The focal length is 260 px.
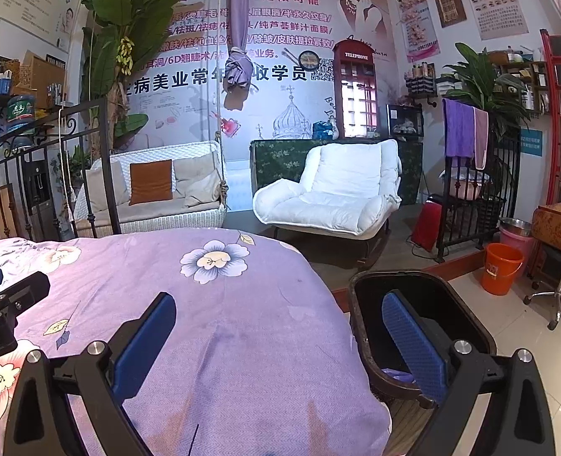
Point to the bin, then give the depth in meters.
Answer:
(362, 328), 0.333 meters

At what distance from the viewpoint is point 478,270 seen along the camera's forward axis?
57.18 inches

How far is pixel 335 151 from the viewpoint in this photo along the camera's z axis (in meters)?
1.991

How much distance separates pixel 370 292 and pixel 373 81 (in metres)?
2.945

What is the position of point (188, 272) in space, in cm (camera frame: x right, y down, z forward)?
(-17.1, 8.2, 45.4)

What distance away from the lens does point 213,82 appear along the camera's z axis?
2352mm

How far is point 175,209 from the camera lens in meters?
1.529

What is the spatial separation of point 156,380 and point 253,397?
0.102m

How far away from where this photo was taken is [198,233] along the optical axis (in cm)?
58.7

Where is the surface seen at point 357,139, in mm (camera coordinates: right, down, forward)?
(867, -984, 2673)

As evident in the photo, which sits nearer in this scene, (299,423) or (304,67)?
(299,423)

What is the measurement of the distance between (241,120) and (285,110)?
0.493 meters

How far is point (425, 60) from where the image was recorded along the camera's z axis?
7.028ft

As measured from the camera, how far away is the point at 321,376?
21.9 cm

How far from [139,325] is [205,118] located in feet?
9.060

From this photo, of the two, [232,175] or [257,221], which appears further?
[232,175]

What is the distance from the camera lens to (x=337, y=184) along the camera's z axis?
1879 mm

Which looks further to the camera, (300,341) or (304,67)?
(304,67)
